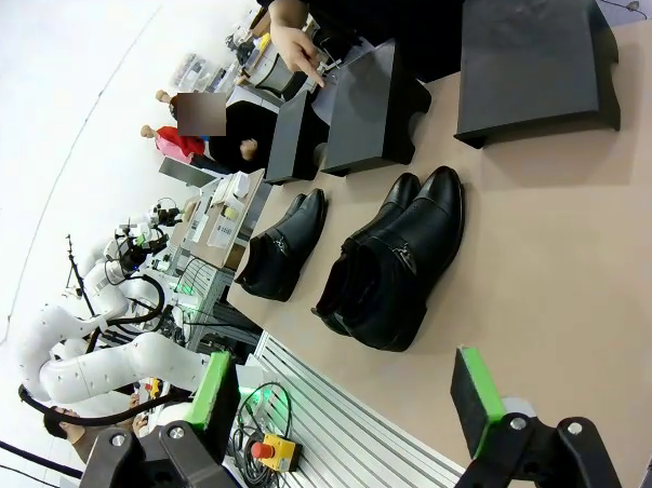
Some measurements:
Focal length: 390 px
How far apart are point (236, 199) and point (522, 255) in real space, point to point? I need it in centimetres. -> It's about 206.9 centimetres.
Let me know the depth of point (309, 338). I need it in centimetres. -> Approximately 71.4 centimetres.
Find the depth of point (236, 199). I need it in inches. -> 90.8 inches or so.
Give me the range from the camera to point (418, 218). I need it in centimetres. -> Around 50.2 centimetres.
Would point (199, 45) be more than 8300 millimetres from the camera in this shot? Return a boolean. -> false
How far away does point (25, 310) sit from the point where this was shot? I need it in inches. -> Depth: 156.2 inches.
